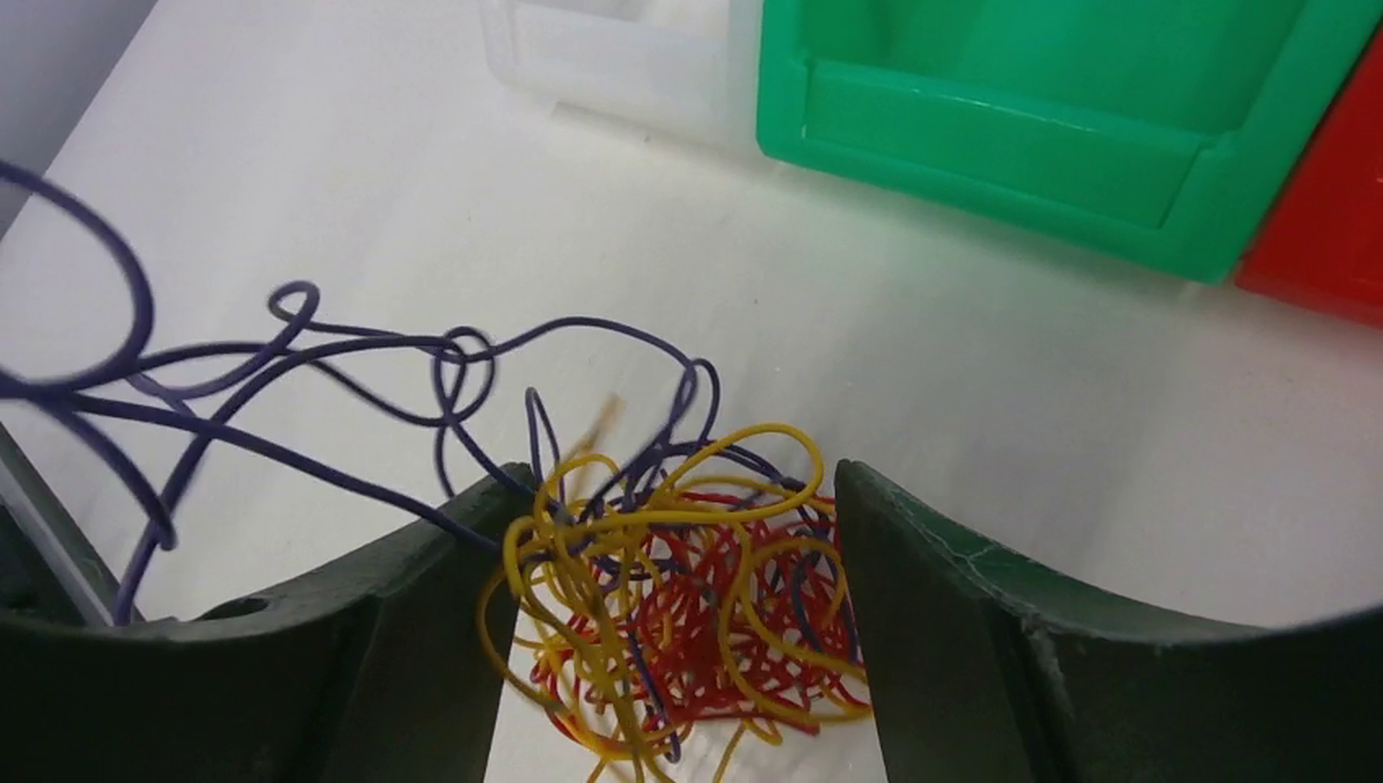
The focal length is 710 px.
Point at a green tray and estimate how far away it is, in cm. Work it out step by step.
Location: (1101, 121)
Endpoints: (759, 141), (1307, 141)
Size in pixels = 1307 − 759 = 548 px
Physical size ≈ 12.0 cm
Depth = focal length × physical size ÷ size in pixels = 710 × 12.0 ÷ 548 = 15.5 cm
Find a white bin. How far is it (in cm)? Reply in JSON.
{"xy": [649, 61], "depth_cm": 21.7}
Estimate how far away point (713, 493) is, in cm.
20.7
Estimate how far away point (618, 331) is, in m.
0.240
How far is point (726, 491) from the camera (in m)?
0.206
